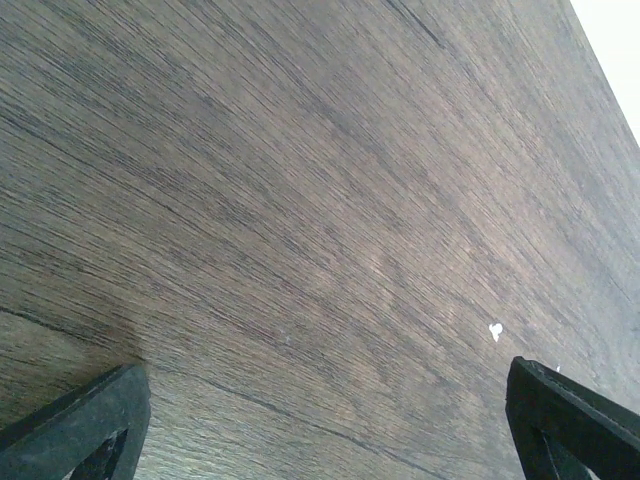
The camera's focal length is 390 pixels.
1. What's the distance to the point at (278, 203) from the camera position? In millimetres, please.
Looks like 116 millimetres.
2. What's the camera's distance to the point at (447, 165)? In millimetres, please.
It's roughly 153 millimetres from the lens.
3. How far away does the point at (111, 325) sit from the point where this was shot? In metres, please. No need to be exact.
I'd estimate 0.09 metres.
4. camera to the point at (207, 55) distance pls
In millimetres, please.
Around 103 millimetres.
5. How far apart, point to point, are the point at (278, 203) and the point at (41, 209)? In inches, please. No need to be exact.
The distance is about 2 inches.
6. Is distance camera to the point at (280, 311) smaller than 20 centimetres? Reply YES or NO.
YES
